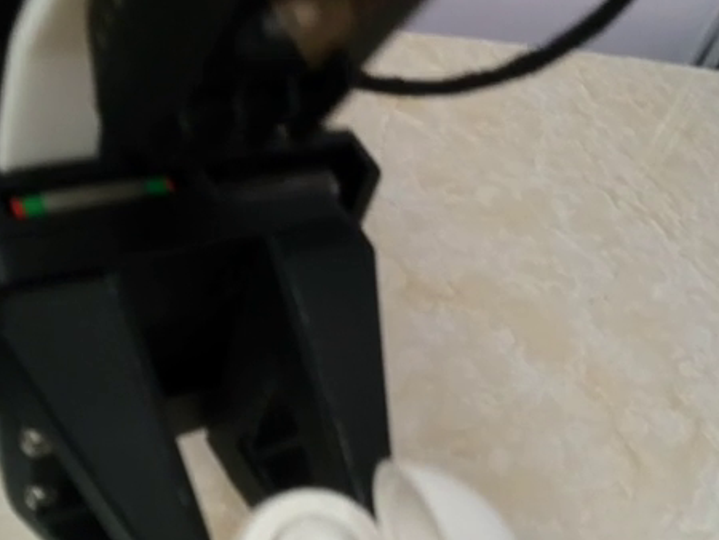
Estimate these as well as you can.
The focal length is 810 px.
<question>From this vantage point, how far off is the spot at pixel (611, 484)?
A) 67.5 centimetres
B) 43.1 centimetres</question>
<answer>B</answer>
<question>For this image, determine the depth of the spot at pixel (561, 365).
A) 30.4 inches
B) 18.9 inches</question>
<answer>B</answer>
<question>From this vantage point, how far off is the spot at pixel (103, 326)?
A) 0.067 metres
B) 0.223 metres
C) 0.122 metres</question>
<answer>C</answer>
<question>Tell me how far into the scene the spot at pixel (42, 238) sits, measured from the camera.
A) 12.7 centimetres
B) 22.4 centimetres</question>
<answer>A</answer>
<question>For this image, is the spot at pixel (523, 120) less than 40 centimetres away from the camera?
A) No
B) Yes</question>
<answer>A</answer>
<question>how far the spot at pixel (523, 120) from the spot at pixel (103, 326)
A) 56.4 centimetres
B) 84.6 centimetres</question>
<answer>A</answer>
